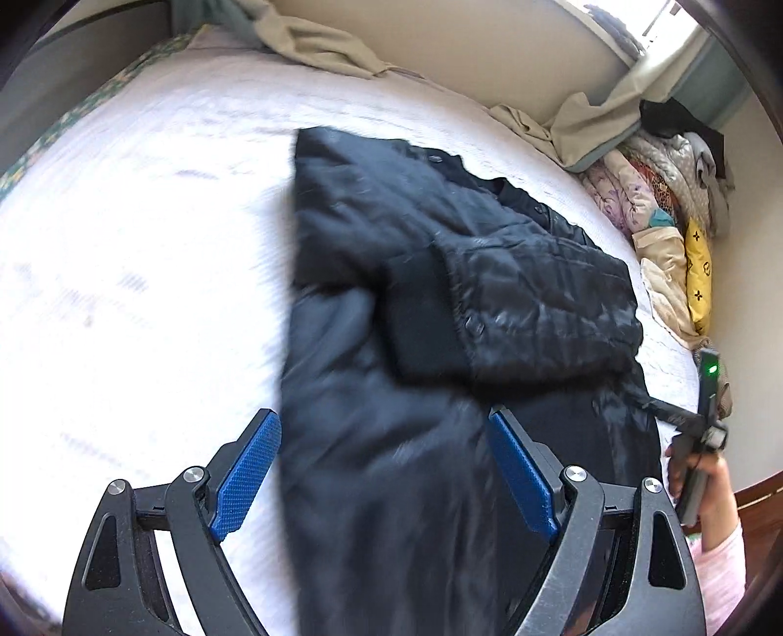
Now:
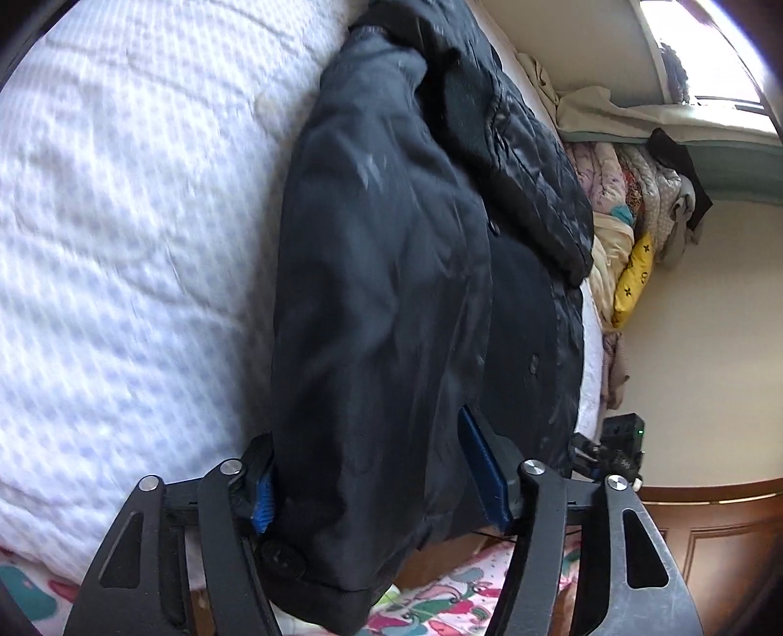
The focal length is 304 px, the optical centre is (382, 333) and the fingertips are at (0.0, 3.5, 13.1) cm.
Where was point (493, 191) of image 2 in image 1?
[483, 383]
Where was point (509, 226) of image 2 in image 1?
[521, 393]
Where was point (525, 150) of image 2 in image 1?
[511, 303]
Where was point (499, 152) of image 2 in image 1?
[476, 341]
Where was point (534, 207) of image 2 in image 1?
[539, 359]
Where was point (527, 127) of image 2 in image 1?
[506, 272]
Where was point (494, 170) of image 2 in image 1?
[472, 372]
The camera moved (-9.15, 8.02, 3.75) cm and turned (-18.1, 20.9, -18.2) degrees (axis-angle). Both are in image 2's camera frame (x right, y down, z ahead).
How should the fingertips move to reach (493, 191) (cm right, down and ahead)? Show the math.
Match in image 1: (483, 383)
Lens distortion: too large to triangulate
Depth by eye ≈ 19.4 cm
Right of the camera ≈ 8.1 cm
Down from the camera ≈ -10.4 cm
Offset = (right, down, depth) - fingertips = (8.1, -10.4, 19.4) - (0.0, 3.5, 13.1) = (8.1, -13.9, 6.3) cm
Between the fingers? no
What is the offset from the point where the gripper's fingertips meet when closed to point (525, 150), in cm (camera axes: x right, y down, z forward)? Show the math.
Match in image 1: (511, 303)
Lens distortion: too large to triangulate
Depth by eye ≈ 20.8 cm
Right of the camera ≈ 12.6 cm
Down from the camera ≈ -16.0 cm
Offset = (right, down, depth) - fingertips = (12.6, -16.0, 20.8) - (0.0, 3.5, 13.1) = (12.6, -19.5, 7.7) cm
Between the fingers? no
